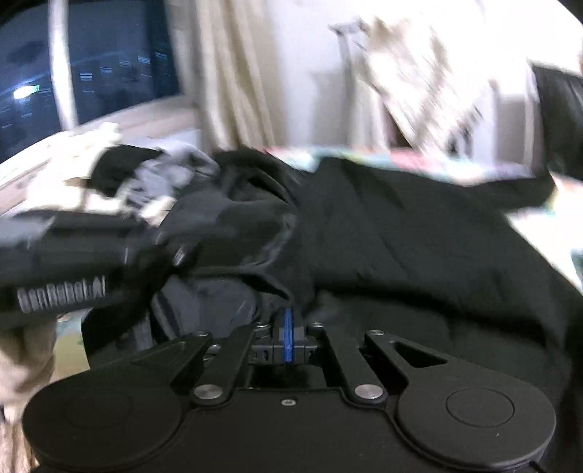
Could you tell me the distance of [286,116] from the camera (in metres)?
1.647

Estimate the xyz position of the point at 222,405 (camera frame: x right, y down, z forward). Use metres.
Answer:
(-0.015, 0.034, 0.053)

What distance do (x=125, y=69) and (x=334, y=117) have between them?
1.225m

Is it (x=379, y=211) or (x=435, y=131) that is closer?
(x=379, y=211)

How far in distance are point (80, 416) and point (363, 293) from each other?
0.787 feet

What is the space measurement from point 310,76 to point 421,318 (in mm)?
1637

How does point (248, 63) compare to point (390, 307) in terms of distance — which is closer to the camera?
point (390, 307)

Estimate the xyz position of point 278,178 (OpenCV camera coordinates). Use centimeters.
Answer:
(-1.6, -12.9, 46.0)

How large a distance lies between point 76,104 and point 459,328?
150.5cm

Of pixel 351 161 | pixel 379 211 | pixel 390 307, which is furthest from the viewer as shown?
pixel 351 161

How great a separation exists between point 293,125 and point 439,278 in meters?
1.665

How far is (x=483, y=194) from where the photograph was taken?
34.4 centimetres

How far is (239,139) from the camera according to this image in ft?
4.099

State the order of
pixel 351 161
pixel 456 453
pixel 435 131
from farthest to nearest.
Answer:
pixel 435 131 > pixel 351 161 > pixel 456 453

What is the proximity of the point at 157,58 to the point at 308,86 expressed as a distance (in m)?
0.921

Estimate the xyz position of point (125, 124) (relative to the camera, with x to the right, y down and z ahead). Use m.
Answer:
(-0.744, -0.590, 0.988)

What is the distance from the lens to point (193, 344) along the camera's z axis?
8.1cm

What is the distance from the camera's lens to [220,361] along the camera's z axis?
0.071 meters

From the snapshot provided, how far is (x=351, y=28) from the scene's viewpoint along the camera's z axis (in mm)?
909

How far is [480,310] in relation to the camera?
0.183 m

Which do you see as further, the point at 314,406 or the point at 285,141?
the point at 285,141

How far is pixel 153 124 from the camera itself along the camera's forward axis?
1078mm

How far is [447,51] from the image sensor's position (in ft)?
1.966
